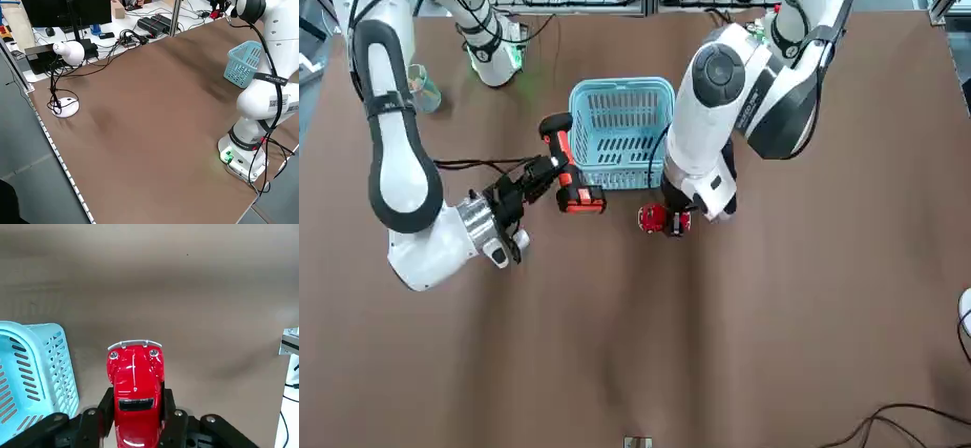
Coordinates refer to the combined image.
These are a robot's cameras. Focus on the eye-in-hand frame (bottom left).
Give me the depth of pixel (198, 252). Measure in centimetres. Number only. 42.7
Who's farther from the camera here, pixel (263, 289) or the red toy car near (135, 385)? pixel (263, 289)
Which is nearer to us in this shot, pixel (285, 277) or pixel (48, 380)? pixel (48, 380)
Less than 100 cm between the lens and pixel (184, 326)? yes
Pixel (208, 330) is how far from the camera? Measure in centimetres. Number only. 47.9
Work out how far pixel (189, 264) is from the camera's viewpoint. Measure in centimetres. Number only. 43.3
